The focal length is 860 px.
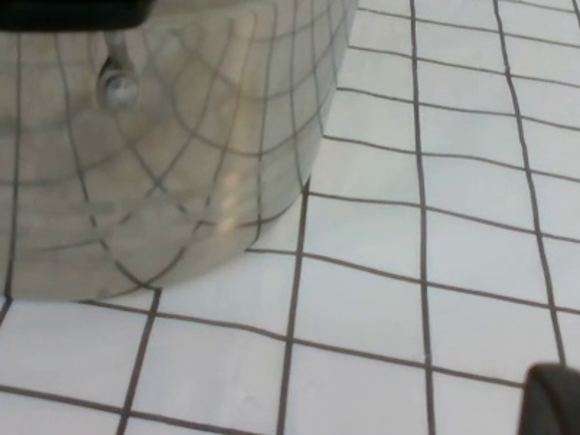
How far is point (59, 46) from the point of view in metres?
0.21

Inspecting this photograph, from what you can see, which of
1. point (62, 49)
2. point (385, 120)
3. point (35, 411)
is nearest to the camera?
point (62, 49)

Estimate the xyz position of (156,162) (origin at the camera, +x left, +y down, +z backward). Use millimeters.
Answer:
(40, -17, -258)

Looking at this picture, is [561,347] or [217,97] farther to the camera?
[561,347]

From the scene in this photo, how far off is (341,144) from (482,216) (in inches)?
2.70

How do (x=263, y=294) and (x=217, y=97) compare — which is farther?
(x=263, y=294)

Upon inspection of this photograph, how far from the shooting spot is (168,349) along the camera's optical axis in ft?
0.94

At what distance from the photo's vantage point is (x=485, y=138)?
1.339 ft

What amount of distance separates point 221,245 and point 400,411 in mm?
83

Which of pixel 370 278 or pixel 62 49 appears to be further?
pixel 370 278

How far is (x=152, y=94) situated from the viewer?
234 mm

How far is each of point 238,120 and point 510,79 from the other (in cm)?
22.9

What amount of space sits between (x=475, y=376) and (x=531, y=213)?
0.321ft

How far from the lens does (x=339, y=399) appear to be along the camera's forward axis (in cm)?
28.5

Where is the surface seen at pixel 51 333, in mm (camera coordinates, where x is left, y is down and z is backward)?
(79, 38, -283)

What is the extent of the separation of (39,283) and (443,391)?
13.9 centimetres

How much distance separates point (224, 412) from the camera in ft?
0.90

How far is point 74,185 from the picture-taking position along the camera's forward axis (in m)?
0.25

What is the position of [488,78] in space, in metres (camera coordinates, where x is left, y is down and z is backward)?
(-0.100, -0.071, -0.447)

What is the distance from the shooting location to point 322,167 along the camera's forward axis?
373mm

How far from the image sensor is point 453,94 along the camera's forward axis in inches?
17.01

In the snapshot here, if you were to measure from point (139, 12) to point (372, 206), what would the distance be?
0.21m

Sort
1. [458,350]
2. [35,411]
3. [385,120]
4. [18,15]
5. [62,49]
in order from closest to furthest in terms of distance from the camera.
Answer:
[18,15] → [62,49] → [35,411] → [458,350] → [385,120]
